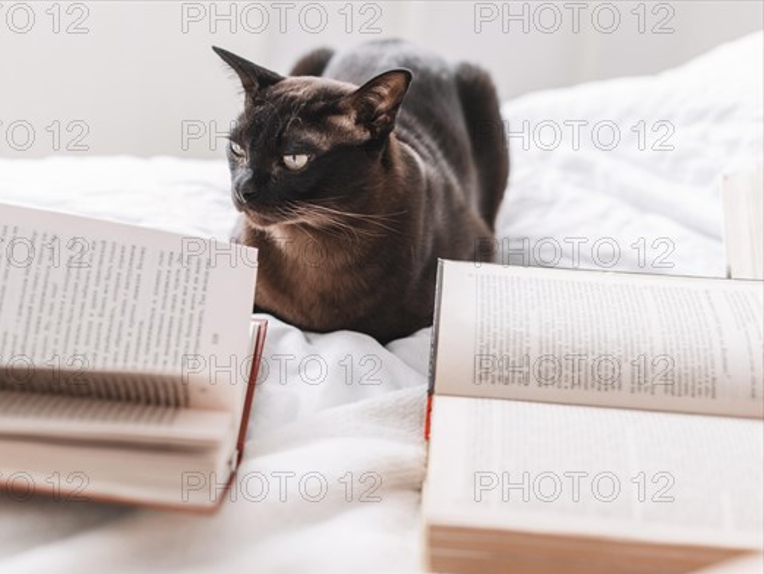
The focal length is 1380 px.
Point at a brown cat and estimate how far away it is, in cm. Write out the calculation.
Position in the image: (363, 182)
Edge pixels: (305, 328), (419, 50)
Size in pixels = √((419 − 305)² + (328 − 50)²) = 300 px
Actual size ≈ 20.0 cm
Depth = focal length × actual size / size in pixels = 1380 × 20.0 / 300 = 92.0 cm
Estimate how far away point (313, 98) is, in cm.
86.4
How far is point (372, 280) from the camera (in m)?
0.918
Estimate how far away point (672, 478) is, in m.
0.671
